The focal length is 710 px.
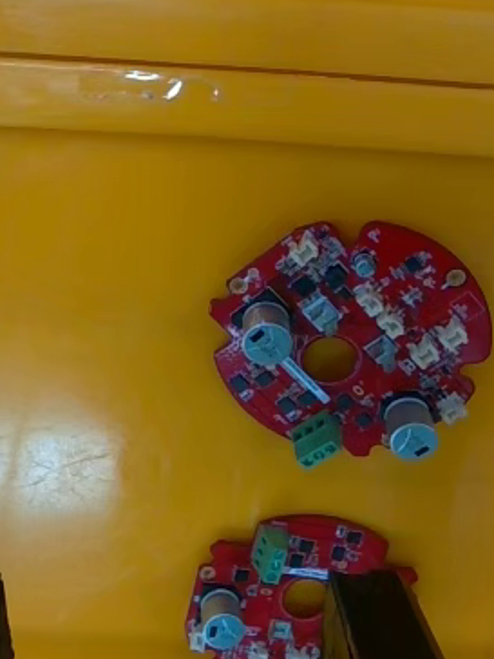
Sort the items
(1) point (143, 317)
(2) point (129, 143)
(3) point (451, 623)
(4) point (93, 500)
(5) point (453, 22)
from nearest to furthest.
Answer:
(5) point (453, 22)
(2) point (129, 143)
(1) point (143, 317)
(4) point (93, 500)
(3) point (451, 623)

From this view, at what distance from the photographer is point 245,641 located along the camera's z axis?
30.3 cm

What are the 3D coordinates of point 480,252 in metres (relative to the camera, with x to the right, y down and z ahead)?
(0.078, -0.027, 0.248)

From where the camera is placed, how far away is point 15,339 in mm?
246

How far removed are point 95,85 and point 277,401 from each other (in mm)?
145

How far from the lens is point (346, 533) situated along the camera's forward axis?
0.969 feet

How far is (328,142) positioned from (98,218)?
0.094 metres

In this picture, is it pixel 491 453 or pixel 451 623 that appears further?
pixel 451 623

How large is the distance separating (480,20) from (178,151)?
100 millimetres

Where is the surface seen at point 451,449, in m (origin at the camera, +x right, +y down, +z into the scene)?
(0.077, 0.045, 0.285)

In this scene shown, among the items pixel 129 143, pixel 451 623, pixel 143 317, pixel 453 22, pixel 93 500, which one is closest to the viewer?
pixel 453 22

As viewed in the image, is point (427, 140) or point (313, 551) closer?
point (427, 140)

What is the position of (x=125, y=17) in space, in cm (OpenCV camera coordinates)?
(-2.5, -6.6, 14.4)

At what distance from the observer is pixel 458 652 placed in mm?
338

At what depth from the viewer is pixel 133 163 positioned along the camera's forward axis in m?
0.221

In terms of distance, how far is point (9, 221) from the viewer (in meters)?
0.226

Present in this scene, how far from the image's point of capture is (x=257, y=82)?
0.153 metres

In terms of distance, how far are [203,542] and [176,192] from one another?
0.479 ft

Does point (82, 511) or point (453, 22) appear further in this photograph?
point (82, 511)

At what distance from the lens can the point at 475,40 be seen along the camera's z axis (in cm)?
15.4

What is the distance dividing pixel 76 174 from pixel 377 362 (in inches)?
4.72

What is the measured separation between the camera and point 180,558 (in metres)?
0.298

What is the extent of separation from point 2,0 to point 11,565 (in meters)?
0.231
